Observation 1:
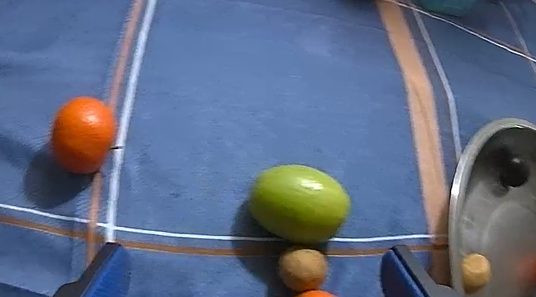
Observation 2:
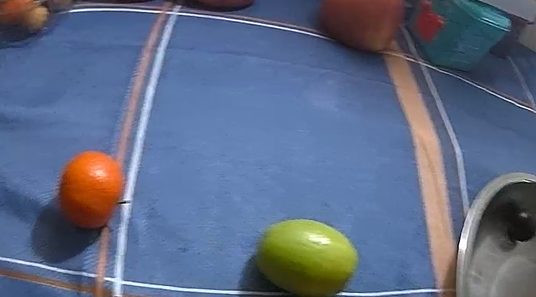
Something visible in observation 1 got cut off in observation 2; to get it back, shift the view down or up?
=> down
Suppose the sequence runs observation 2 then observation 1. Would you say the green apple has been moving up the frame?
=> yes
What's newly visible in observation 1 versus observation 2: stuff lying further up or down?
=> down
